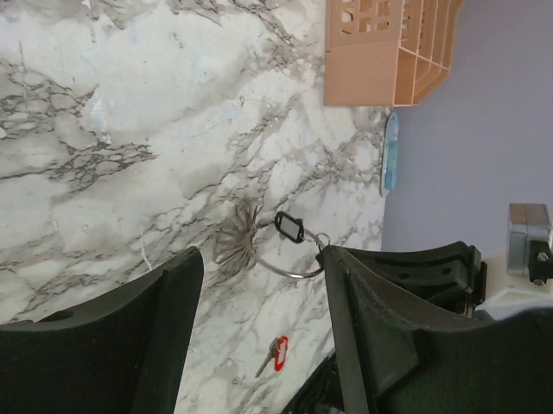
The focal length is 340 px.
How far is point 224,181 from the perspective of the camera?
0.30 m

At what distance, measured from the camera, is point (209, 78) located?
0.27 meters

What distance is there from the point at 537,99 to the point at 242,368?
24.83 inches

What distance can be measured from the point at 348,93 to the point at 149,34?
0.25 metres

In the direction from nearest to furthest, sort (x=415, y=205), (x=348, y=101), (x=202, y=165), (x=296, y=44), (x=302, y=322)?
(x=202, y=165) < (x=296, y=44) < (x=348, y=101) < (x=302, y=322) < (x=415, y=205)

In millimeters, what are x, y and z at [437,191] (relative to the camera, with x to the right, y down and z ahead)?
(325, -41, 693)

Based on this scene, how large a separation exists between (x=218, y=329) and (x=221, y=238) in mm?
92

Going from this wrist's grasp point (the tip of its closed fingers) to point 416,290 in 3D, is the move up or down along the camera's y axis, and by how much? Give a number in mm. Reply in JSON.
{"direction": "down", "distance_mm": 42}

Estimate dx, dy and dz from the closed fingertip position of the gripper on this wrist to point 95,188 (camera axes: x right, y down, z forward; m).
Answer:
(-0.106, -0.033, 0.058)

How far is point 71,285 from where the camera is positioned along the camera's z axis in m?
0.20

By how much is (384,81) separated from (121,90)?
11.16 inches

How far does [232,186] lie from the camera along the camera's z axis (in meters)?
0.31

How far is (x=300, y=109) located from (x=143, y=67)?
0.660ft

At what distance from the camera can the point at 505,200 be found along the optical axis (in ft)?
2.06

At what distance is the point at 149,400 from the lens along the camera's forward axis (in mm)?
87

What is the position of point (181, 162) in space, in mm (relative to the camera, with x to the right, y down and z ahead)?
(-75, -38, 259)

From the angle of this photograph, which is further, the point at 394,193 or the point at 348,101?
the point at 394,193

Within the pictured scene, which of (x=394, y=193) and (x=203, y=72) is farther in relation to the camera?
(x=394, y=193)

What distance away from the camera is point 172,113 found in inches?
9.63

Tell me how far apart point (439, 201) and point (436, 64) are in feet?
0.95

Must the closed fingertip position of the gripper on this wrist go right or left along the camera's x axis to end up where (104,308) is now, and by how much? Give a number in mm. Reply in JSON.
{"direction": "left", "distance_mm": 34}

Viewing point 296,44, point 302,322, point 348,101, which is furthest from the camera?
point 302,322

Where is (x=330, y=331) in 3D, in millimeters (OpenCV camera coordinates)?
(87, 206, 580)

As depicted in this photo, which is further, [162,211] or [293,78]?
[293,78]

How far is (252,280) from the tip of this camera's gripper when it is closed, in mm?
222

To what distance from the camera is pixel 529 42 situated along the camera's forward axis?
555 mm

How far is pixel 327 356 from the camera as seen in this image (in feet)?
1.93
